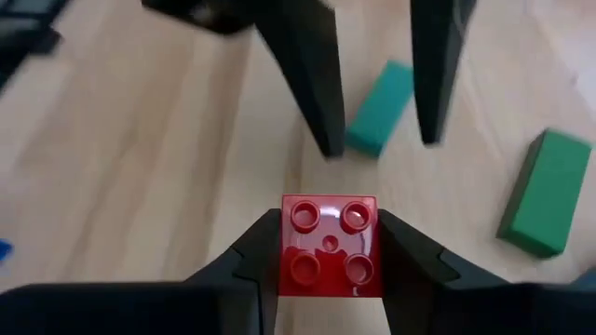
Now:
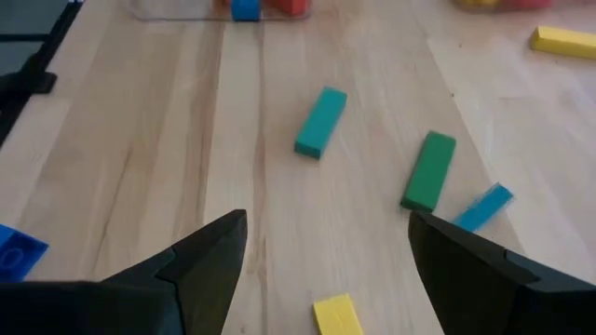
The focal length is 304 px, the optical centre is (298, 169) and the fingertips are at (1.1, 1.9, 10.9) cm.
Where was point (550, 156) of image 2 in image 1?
out of view
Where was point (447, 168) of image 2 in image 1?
[580, 187]
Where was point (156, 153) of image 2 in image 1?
[163, 135]
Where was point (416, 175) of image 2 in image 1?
[528, 194]
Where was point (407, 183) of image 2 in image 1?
[509, 203]
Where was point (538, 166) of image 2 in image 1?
out of view
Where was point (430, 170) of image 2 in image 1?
[551, 188]
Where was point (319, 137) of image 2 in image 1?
[379, 127]
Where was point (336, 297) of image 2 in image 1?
out of view
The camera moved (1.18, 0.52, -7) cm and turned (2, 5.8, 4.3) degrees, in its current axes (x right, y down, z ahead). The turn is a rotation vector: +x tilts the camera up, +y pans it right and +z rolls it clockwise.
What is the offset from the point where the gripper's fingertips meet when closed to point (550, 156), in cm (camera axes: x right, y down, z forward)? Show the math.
Match in image 1: out of view, so can't triangulate
Depth by eye ≈ 26.2 cm
Right of the camera ≈ 22.1 cm
Down from the camera ≈ -1.1 cm
From the fingertips = (right, down, depth) - fingertips = (22.1, -1.1, 26.2) - (1.1, 1.9, 10.9) = (21.0, -3.0, 15.3) cm
Between the fingers? no
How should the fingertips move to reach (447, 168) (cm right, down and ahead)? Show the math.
Match in image 1: (580, 187)
Lens distortion: small
With the camera's turn undone = (580, 187) rotated by (-2, -5.8, -4.3) degrees = (529, 177)
Parallax in x = 529 - 447 = 82 px
Pixels from centre = 529 - 298 = 231 px
Depth = (focal length · move right - pixels from centre · move ahead) / parallax = (304 · 1.18 - 231 · (-7)) / 82 = (358.72 - (-1617)) / 82 = 1975.72 / 82 = 24.1 cm
Right of the camera = (x - centre x) · depth / focal length = (447 - 298) · 24.1 / 304 = 11.8 cm
Down from the camera = (y - centre y) · depth / focal length = (168 - 169) · 24.1 / 304 = -0.1 cm
From the fingertips = (right, down, depth) - fingertips = (11.8, -0.1, 24.1) - (1.1, 1.9, 10.9) = (10.7, -2.0, 13.2) cm
Between the fingers? no
